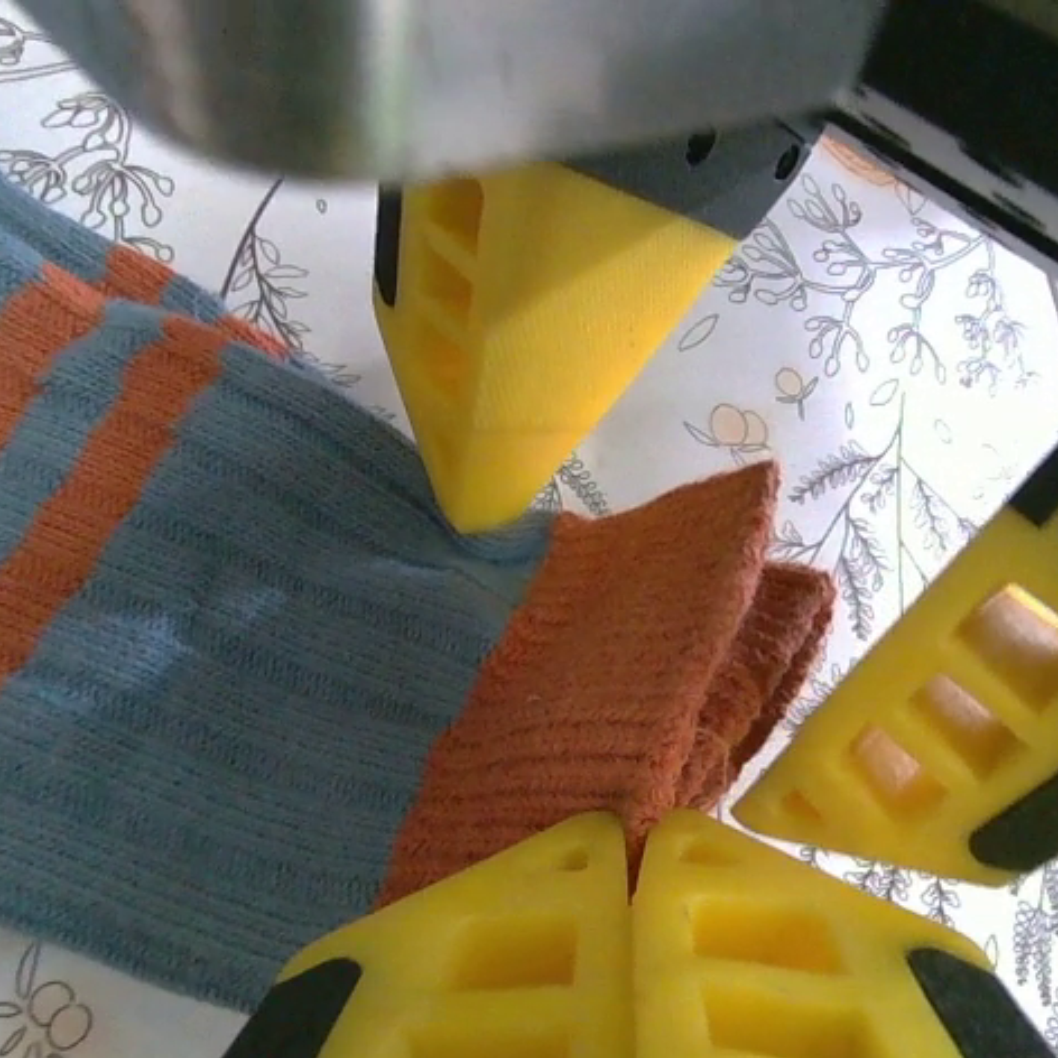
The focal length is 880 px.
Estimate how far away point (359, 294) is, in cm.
16.0
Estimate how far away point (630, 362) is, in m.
0.140
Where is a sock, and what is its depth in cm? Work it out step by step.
Pixel: (200, 644)
Edge pixels: (70, 947), (333, 392)
Apparent size = √((333 - 70)² + (947 - 392)²) = 614 px
True size ≈ 8.4 cm
Depth = focal length × true size / apparent size = 880 × 8.4 / 614 = 12.0 cm
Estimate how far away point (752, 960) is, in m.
0.073
